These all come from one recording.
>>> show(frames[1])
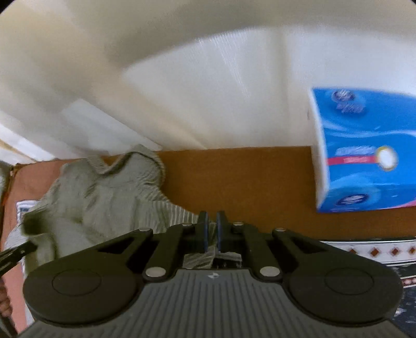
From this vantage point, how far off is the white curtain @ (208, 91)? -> 180 millimeters
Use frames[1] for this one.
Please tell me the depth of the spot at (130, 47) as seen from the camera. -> 132 millimeters
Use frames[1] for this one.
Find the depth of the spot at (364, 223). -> 120 millimeters
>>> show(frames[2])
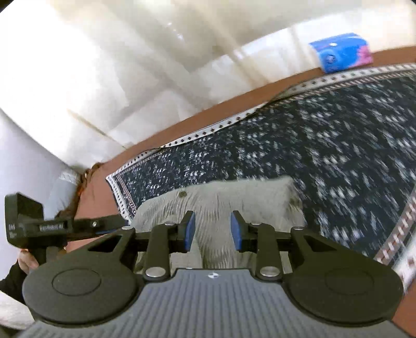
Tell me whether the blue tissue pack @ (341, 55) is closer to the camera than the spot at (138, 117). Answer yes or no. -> yes
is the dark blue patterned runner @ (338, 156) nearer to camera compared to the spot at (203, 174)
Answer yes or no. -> yes
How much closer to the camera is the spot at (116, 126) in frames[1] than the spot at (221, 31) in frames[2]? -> 140 millimeters
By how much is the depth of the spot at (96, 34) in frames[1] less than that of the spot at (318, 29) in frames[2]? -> 213 millimeters
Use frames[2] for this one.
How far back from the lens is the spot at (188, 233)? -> 97 millimeters
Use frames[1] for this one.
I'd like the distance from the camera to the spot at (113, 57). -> 139 millimeters
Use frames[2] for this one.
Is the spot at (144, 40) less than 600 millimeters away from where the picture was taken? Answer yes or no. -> yes
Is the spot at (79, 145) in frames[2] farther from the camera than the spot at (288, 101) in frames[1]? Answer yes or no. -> yes
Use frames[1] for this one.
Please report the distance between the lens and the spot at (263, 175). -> 180 millimeters
